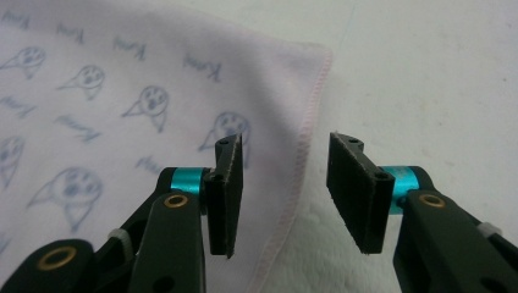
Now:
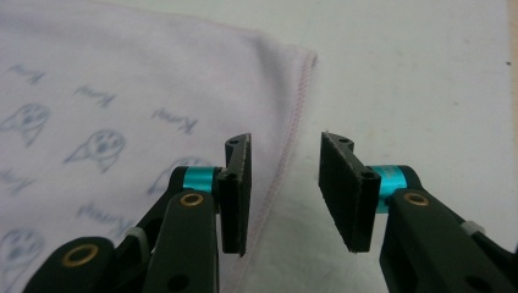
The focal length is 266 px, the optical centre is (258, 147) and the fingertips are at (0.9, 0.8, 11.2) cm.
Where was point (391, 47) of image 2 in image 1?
[435, 30]
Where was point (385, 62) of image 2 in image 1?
[430, 44]
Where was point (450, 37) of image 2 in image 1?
[492, 21]
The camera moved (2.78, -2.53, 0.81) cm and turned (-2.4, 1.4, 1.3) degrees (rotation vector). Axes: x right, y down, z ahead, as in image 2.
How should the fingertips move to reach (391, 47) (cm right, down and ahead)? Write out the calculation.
In image 1: (435, 30)
Lens distortion: small
With the camera's turn undone = (435, 30) rotated by (2.4, -1.4, -1.3) degrees = (426, 14)
Parallax in x = 426 − 391 = 35 px
Pixels from centre = 426 − 258 = 168 px
Depth = (focal length × move right − pixels from centre × move ahead) ÷ parallax = (266 × 2.78 − 168 × 0.81) ÷ 35 = (739.48 − 136.08) ÷ 35 = 603.4 ÷ 35 = 17.2 cm
Right of the camera = (x − centre x) × depth ÷ focal length = (391 − 258) × 17.2 ÷ 266 = 8.6 cm
Down from the camera = (y − centre y) × depth ÷ focal length = (47 − 147) × 17.2 ÷ 266 = -6.5 cm
From the fingertips = (right, down, depth) − fingertips = (8.6, -6.5, 17.2) − (0.9, 0.8, 11.2) = (7.7, -7.3, 6.0) cm
Between the fingers? no
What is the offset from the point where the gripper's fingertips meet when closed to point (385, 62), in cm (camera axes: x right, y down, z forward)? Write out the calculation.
In image 1: (430, 44)
Lens distortion: small
With the camera's turn undone = (430, 44) rotated by (2.4, -1.4, -1.3) degrees = (421, 29)
Parallax in x = 421 − 385 = 36 px
Pixels from centre = 421 − 258 = 163 px
Depth = (focal length × move right − pixels from centre × move ahead) ÷ parallax = (266 × 2.78 − 163 × 0.81) ÷ 36 = (739.48 − 132.03) ÷ 36 = 607.45 ÷ 36 = 16.9 cm
Right of the camera = (x − centre x) × depth ÷ focal length = (385 − 258) × 16.9 ÷ 266 = 8.1 cm
Down from the camera = (y − centre y) × depth ÷ focal length = (62 − 147) × 16.9 ÷ 266 = -5.4 cm
From the fingertips = (right, down, depth) − fingertips = (8.1, -5.4, 16.9) − (0.9, 0.8, 11.2) = (7.2, -6.2, 5.7) cm
Between the fingers? no
